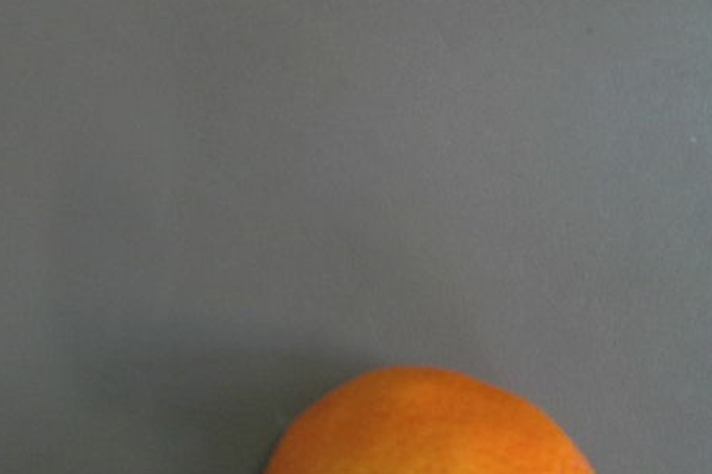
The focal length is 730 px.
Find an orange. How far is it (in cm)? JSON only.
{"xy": [425, 443], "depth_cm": 13.0}
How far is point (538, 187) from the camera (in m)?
0.173
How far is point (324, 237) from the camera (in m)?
0.173
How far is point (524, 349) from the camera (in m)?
0.171
